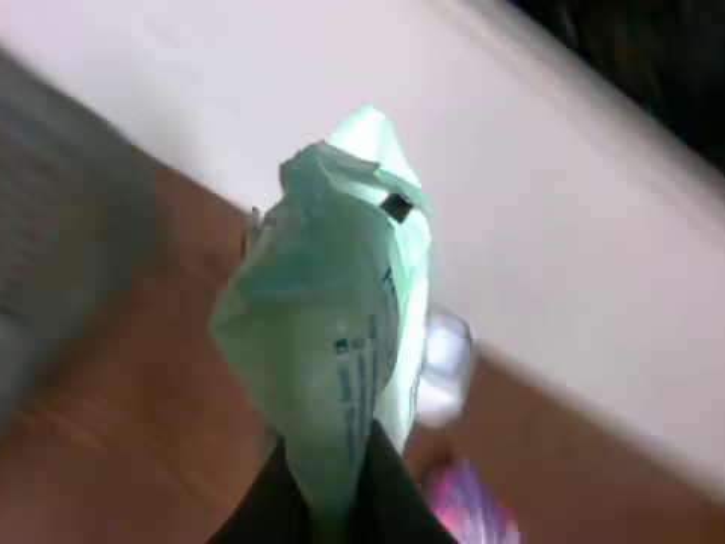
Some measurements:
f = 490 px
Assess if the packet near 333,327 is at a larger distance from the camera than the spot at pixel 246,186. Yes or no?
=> No
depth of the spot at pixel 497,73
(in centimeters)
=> Estimated at 46.3 centimeters.
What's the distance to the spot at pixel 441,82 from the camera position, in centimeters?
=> I'd say 47.5 centimeters.
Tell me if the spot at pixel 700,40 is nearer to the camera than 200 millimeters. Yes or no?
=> No
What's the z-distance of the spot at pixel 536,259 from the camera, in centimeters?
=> Close to 62.7 centimeters.
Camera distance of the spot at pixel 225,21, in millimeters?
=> I'd estimate 454 millimeters.
